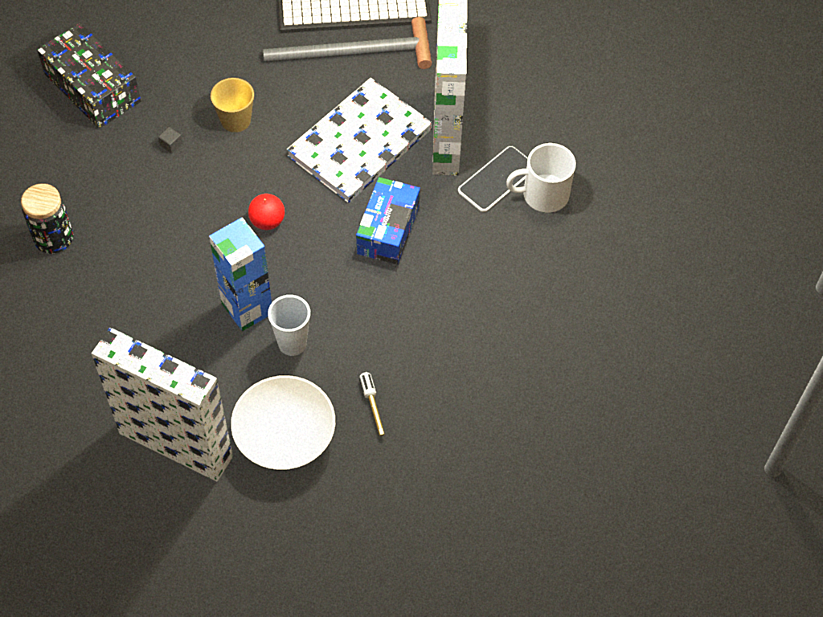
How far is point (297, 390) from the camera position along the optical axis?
8.364ft

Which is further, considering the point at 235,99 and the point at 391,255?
the point at 235,99

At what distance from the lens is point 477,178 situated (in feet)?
9.183

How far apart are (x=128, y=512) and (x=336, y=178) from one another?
2.400 feet

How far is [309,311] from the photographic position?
2536mm

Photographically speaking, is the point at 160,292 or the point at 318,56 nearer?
the point at 160,292

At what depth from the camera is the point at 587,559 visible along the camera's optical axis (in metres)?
2.433

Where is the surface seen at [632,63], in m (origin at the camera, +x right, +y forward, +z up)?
(0.435, 2.954, 0.483)

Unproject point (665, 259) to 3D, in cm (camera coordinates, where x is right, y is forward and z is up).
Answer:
(46.0, 272.5, 8.8)

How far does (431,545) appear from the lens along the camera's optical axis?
2.441 m

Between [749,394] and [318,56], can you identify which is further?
[318,56]

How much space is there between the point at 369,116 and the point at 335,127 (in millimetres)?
69

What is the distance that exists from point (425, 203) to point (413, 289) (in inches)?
7.36

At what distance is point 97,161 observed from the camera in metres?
2.815

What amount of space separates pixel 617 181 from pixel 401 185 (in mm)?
414

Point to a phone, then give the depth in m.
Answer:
[493,179], 2.799 m

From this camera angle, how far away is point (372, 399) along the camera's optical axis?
2.556 m

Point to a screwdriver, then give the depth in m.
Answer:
(370,394), 2.558 m

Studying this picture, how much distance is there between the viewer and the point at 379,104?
9.400 ft
